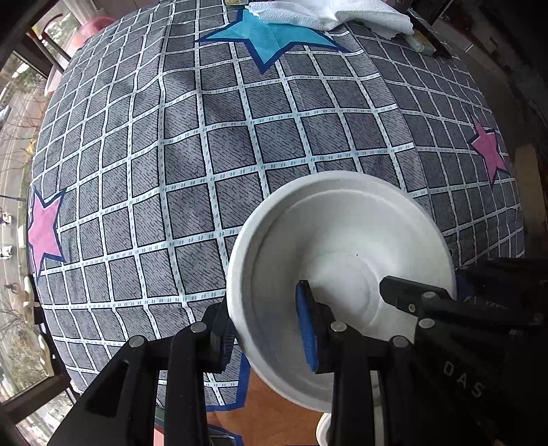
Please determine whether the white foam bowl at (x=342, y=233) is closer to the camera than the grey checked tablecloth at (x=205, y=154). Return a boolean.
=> true
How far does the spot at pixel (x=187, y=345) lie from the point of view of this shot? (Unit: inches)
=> 2.6 in
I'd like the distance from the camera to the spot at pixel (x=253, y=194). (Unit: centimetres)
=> 19.4 cm
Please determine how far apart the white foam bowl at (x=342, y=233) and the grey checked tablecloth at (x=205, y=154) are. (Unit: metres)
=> 0.149 m
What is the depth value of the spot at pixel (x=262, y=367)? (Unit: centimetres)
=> 8.5 cm
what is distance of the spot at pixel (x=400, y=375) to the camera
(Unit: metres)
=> 0.048 m
